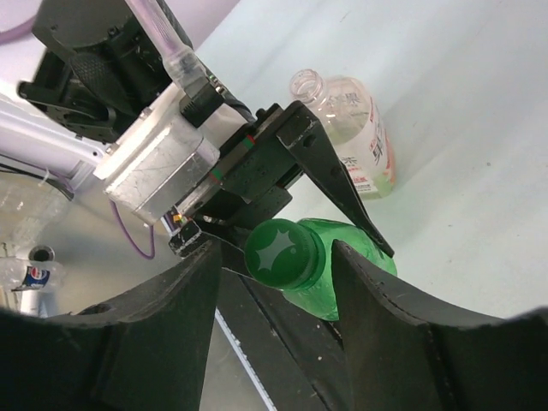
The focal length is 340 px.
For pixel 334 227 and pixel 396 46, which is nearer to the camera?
pixel 334 227

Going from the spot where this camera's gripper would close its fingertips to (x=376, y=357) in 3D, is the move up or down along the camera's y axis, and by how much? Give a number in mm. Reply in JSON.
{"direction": "down", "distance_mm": 20}

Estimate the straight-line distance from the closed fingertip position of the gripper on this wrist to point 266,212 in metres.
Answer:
0.100

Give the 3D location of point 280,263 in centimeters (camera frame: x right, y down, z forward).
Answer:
(0.1, 2.3, 13.7)

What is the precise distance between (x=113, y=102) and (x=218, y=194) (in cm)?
8.4

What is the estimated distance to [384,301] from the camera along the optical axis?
7.9cm

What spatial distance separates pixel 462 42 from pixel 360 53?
143 mm

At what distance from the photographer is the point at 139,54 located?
17.2cm

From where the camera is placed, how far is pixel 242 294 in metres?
0.492

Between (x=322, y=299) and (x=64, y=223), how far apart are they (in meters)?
0.770

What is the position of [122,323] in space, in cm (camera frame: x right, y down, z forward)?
(-2.7, 2.0, 5.9)

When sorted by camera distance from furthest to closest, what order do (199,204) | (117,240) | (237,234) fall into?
(117,240), (237,234), (199,204)

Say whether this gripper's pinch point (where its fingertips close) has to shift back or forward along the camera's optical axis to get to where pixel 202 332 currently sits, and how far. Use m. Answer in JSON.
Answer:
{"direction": "back", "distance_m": 0.036}

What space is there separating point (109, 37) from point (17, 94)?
0.461 feet

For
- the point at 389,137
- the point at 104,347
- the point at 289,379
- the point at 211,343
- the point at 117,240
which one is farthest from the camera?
the point at 117,240

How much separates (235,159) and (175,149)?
0.056m

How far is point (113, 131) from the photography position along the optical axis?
24.5cm

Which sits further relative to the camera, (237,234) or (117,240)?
(117,240)

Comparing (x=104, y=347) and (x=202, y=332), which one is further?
(x=202, y=332)

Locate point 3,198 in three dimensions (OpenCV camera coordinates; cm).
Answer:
(-55.6, -1.9, 67.2)

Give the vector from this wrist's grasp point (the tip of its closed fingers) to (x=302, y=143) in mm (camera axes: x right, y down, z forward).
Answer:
(14, -49, 20)

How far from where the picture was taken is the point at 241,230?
0.232 metres

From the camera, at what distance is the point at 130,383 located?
0.064 meters

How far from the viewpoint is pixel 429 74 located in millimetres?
461

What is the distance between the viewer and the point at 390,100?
0.477 m

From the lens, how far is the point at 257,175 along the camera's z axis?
19.4 centimetres

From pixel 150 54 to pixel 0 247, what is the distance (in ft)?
2.928
